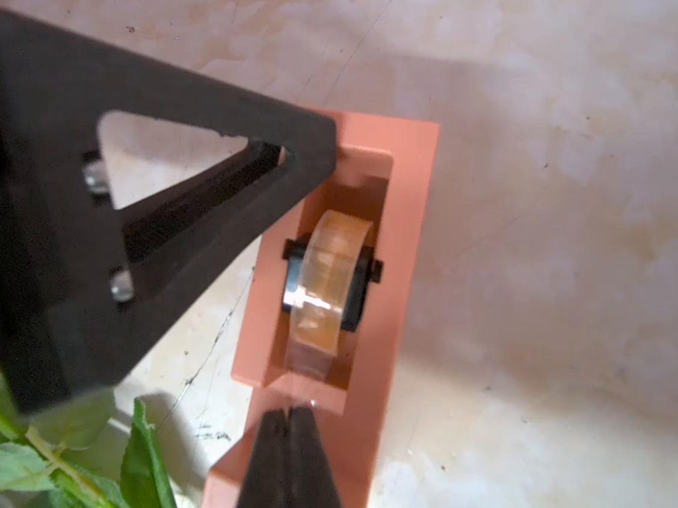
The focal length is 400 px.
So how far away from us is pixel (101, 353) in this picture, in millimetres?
Its depth is about 69 mm.

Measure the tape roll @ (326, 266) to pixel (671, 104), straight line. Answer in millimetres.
Around 143 mm, point to point.

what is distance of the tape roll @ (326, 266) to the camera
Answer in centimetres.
Roughly 11.3 cm.

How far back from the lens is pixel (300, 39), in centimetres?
Pixel (300, 39) sits about 18.4 cm away.

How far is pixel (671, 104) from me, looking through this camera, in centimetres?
I'd say 16.1 cm.

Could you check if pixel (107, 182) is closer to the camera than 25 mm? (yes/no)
no

